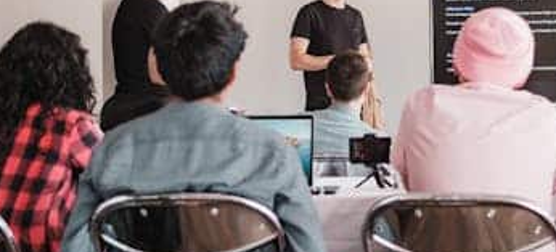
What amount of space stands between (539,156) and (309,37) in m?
4.03

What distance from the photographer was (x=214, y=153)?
78.8 inches

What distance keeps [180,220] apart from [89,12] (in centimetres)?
841

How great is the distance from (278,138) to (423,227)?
1.09 feet

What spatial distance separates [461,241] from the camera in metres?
2.01

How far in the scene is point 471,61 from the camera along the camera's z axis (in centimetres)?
232

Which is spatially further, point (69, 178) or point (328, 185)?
point (328, 185)

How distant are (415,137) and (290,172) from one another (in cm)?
35

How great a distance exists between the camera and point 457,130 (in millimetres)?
2161

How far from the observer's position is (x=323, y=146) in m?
3.87

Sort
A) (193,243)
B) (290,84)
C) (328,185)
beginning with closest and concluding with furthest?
(193,243) → (328,185) → (290,84)

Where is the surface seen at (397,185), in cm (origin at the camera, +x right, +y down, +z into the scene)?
(36, 18, 309)

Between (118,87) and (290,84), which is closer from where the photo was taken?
(118,87)

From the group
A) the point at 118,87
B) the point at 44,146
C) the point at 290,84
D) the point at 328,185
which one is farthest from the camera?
the point at 290,84

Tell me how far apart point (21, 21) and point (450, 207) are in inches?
346

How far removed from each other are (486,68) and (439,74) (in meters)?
6.87

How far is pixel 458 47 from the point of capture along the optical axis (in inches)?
93.3

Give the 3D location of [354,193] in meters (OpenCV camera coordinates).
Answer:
(0.20, 0.18, 2.71)

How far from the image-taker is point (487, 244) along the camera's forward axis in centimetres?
201

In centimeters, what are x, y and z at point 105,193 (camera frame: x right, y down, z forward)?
(-33, 13, 204)

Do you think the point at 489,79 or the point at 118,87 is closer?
the point at 489,79

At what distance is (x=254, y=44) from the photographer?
32.4ft

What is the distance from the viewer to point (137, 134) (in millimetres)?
2042
